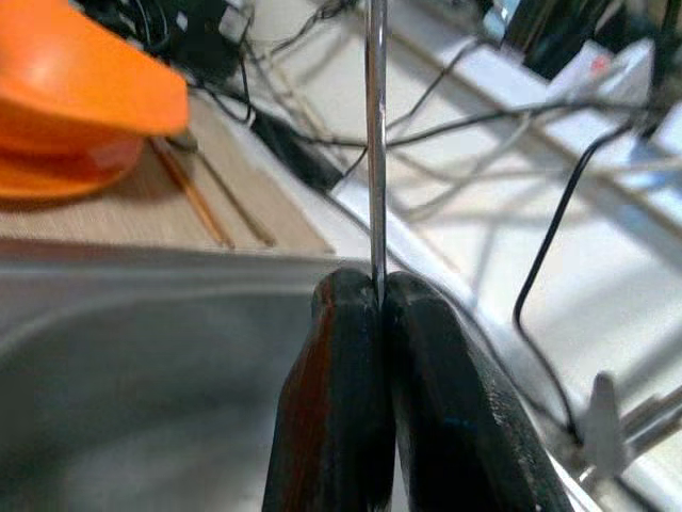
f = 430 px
[INFO] est. distance the surface at (621, 60) to the surface at (245, 245) (metres): 0.378
[INFO] the surface at (28, 147) range from camera (metres): 0.226
[INFO] depth excess of the surface at (593, 319) over the surface at (67, 166) (metres): 0.155
[INFO] the surface at (245, 245) distance to camera (metres): 0.331
[INFO] lens-to-surface at (550, 418) distance (metres): 0.398
[INFO] dist the surface at (67, 166) to the surface at (593, 319) (metres): 0.445
[INFO] range the surface at (512, 233) to the surface at (28, 147) (metres): 0.414
[INFO] the surface at (621, 60) distance from lens (metres): 0.391
